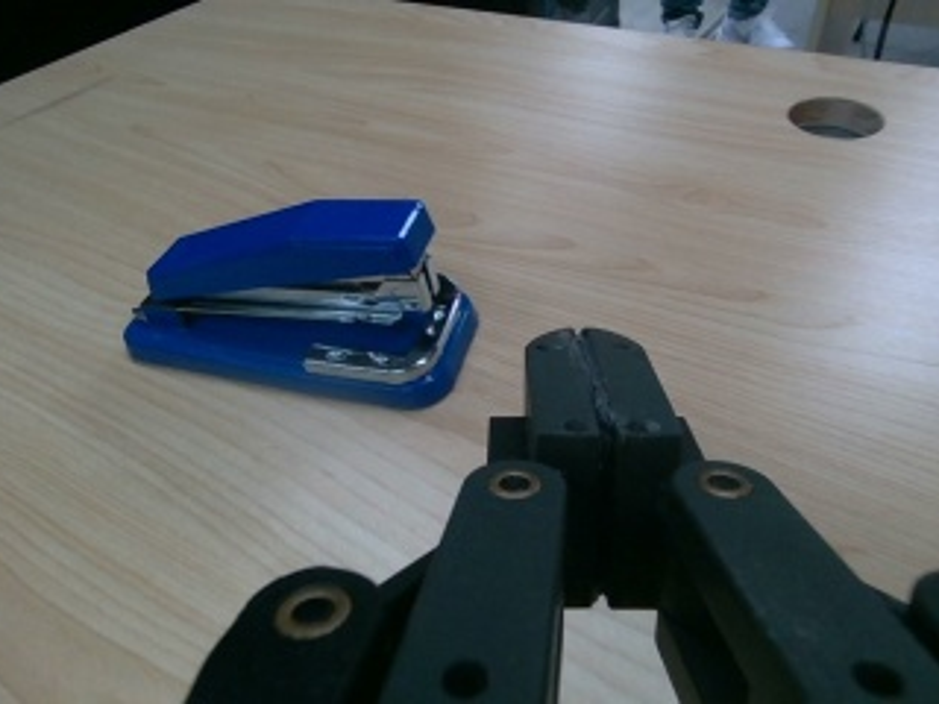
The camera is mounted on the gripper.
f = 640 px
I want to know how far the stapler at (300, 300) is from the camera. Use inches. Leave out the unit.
9.2
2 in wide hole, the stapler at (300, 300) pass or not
No
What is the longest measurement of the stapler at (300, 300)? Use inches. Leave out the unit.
4.8
